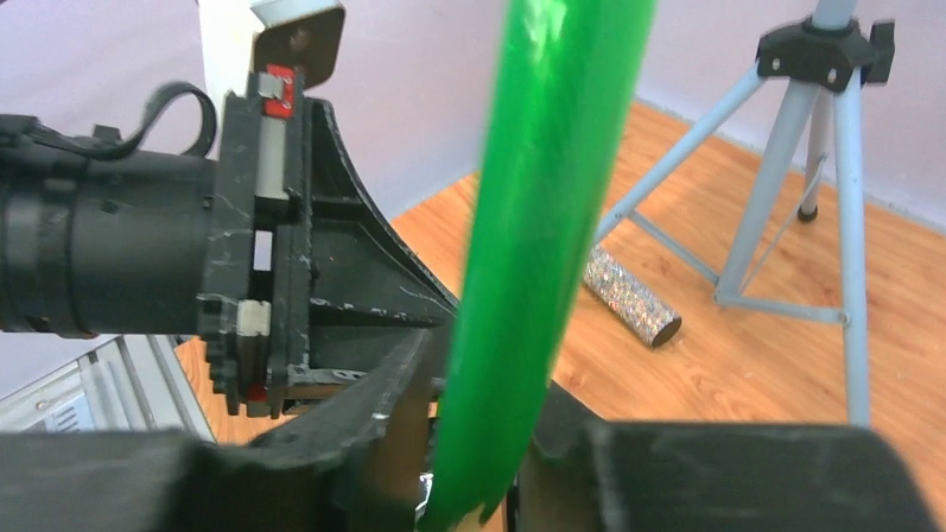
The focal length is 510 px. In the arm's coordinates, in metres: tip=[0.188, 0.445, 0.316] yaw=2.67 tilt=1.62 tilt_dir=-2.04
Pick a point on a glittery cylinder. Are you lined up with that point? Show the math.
Glittery cylinder: pixel (613, 284)
Where the gripper would land if lowered straight down: below the picture
Offset right in the picture ≈ 0.101 m
Offset up in the picture ≈ 0.250 m
Picture right, in the arm's axes = (cos(yaw), sin(yaw)) = (cos(2.67), sin(2.67)) = (-0.891, 0.454)
Picture up, in the arm's axes = (-sin(yaw), cos(yaw)) = (-0.454, -0.891)
Move = offset right · picture right + offset up · picture up = 0.101 · (-0.891, 0.454) + 0.250 · (-0.454, -0.891) = (-0.203, -0.177) m
Goal = tip + move = (0.188, 0.445) + (-0.203, -0.177) = (-0.015, 0.268) m
Length of the move = √((-0.203)² + (-0.177)²) = 0.269 m
Lined up (within 0.02 m)? 0.269 ≥ 0.02, so no
